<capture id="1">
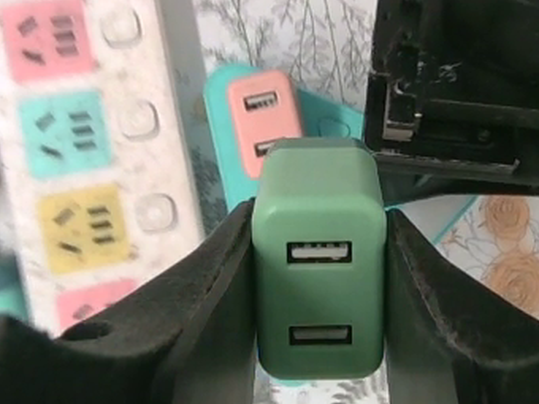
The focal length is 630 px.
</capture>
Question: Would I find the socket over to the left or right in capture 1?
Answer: Left.

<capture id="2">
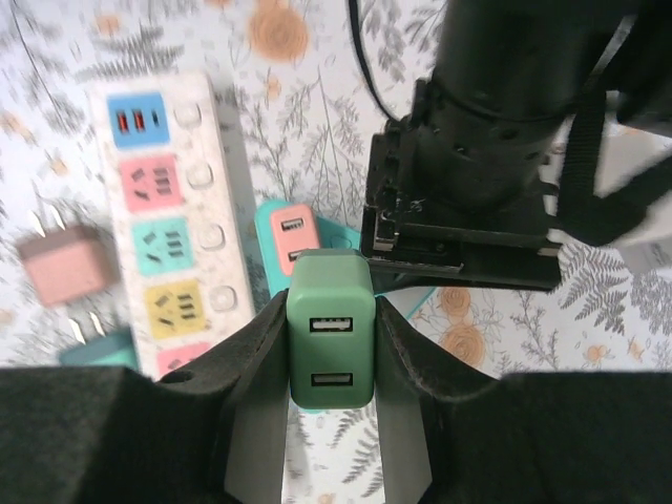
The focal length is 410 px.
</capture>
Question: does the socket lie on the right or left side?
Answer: Left.

